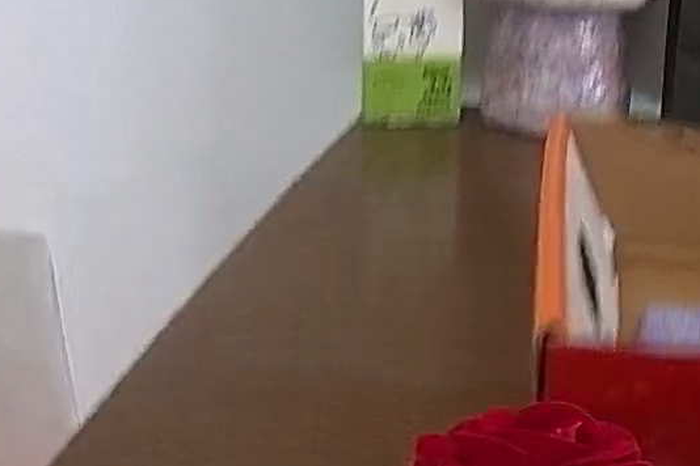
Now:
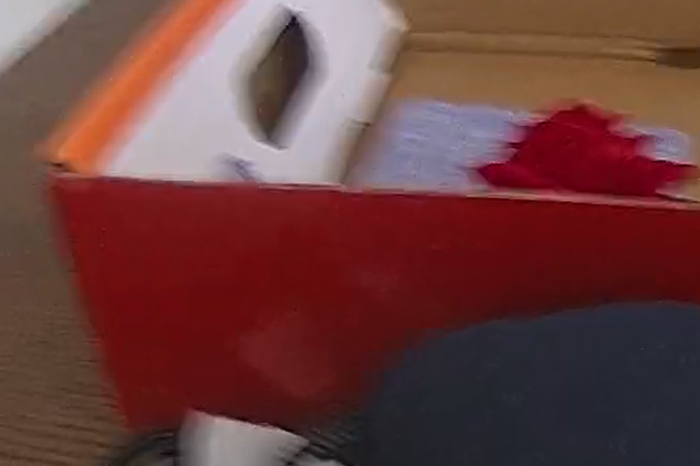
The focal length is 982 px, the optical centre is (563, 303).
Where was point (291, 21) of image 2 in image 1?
[581, 230]
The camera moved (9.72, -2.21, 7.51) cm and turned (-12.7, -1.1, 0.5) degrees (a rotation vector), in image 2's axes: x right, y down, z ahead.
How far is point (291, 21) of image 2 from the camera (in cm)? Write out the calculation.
In image 1: (581, 230)
Lens distortion: too large to triangulate
Depth by eye ≈ 28.9 cm
